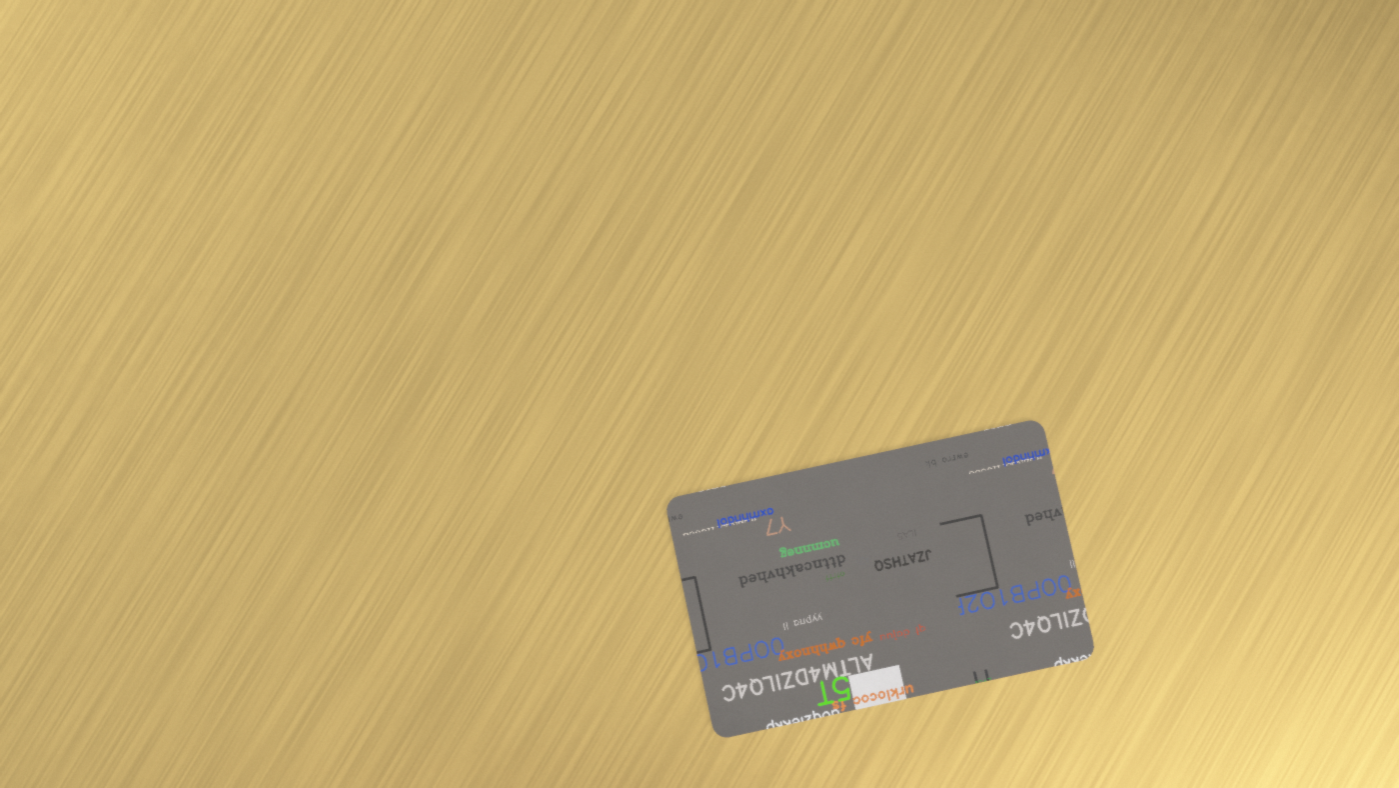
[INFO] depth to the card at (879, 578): 37.2 centimeters.
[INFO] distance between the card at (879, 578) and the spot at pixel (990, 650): 2.9 centimeters.
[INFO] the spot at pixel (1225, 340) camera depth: 37.7 centimeters.
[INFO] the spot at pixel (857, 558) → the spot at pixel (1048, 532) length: 4.3 centimeters.
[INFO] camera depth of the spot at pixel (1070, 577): 37.2 centimeters.
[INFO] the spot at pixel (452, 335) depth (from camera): 37.7 centimeters.
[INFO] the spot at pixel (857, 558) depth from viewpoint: 37.2 centimeters.
